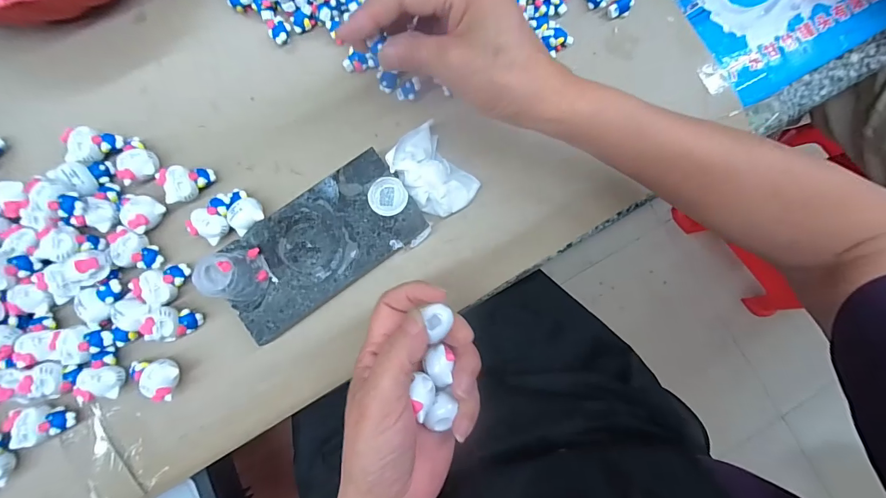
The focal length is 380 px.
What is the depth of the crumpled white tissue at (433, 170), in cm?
29.3
